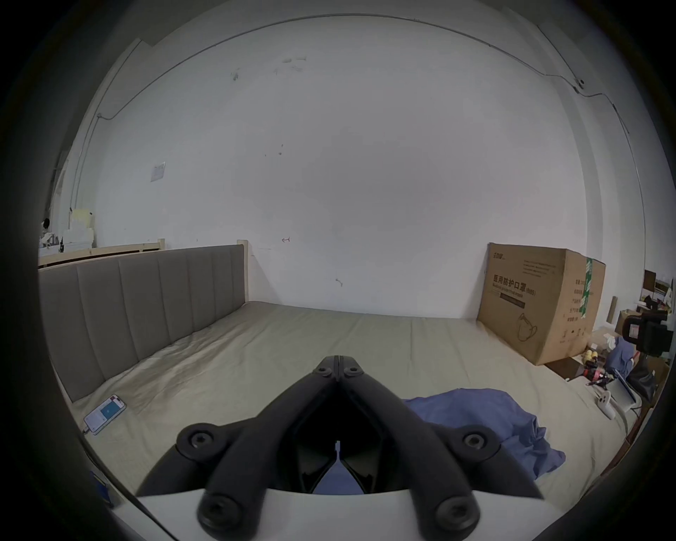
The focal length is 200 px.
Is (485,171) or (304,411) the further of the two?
(485,171)

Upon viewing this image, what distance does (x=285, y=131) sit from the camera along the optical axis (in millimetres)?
1049

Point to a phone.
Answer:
(104, 414)

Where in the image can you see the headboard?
(146, 296)

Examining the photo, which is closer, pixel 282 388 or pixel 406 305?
pixel 282 388

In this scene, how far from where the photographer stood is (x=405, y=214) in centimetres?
106.2

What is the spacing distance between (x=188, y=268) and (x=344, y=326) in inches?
29.68

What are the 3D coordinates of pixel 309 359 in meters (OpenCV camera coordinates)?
(-0.100, 0.305, 0.644)

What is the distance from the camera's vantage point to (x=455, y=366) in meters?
0.60

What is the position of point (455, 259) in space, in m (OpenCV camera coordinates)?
(0.704, -0.073, 1.069)

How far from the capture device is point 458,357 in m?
0.66

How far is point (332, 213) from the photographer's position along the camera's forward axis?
1.10m

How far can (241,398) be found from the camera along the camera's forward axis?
1.358 feet

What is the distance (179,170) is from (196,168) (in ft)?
0.69

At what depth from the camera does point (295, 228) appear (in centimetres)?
113.9

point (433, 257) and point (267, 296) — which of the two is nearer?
point (433, 257)

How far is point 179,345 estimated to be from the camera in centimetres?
56.6

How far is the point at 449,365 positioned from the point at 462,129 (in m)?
1.38

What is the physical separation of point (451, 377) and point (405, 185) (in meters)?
0.98
